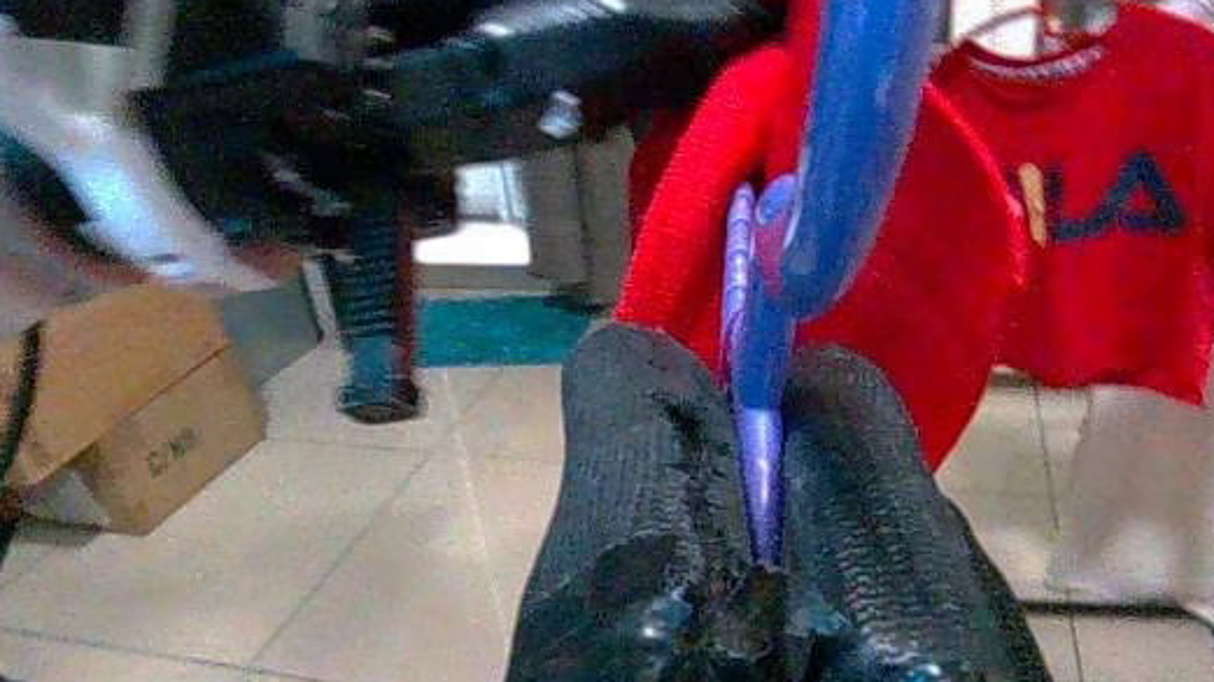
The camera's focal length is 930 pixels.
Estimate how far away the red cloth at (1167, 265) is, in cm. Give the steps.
Actual size ≈ 34.5 cm
Opposite edges: (1110, 28), (1200, 402)
Size in the image = √((1200 − 1110)² + (402 − 28)²) = 385 px
Depth = focal length × actual size ÷ size in the image = 930 × 34.5 ÷ 385 = 83.3 cm
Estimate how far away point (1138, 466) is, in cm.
102.0
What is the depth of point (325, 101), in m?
0.154
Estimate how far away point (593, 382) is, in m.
0.081
